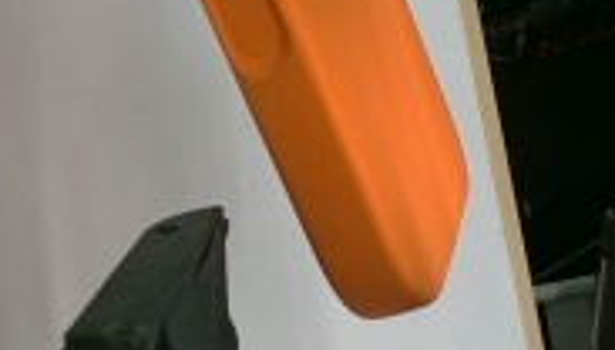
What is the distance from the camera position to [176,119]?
0.752ft

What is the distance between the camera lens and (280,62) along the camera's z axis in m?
0.091

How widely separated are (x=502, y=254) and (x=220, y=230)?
0.360 meters

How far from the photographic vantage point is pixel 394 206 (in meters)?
0.097

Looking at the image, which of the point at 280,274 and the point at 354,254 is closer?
the point at 354,254

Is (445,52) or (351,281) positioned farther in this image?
(445,52)

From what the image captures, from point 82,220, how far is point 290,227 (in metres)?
0.090

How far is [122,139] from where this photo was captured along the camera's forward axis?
0.209 meters

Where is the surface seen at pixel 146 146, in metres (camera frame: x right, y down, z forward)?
(-0.046, -0.008, 0.215)

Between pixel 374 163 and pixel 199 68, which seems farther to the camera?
pixel 199 68

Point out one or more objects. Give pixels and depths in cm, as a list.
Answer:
- orange phone case (317,52): 9.1 cm

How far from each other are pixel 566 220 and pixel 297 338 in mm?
1744

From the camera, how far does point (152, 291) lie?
0.076 meters

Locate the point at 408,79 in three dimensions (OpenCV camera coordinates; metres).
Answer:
(0.016, -0.015, 0.113)

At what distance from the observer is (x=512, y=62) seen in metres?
2.046

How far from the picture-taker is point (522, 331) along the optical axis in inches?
16.62

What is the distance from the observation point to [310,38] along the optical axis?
0.296ft

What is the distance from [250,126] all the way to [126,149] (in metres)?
0.060
